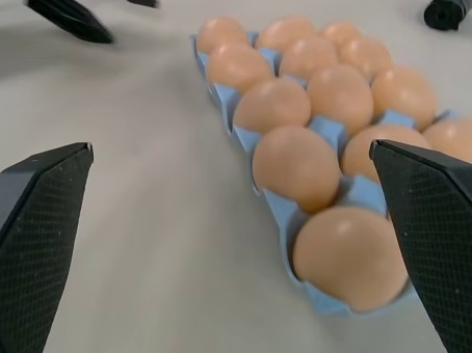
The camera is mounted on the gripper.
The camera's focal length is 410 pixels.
[request] How far should the jaws open to grab the egg located at [295, 165], in centimeters? A rough figure will do.
[reply] approx. 5 cm
[request] Could you estimate how far the egg located at [295, 165] is from the camera, in centimeters? A rough figure will do.
[reply] approx. 20 cm
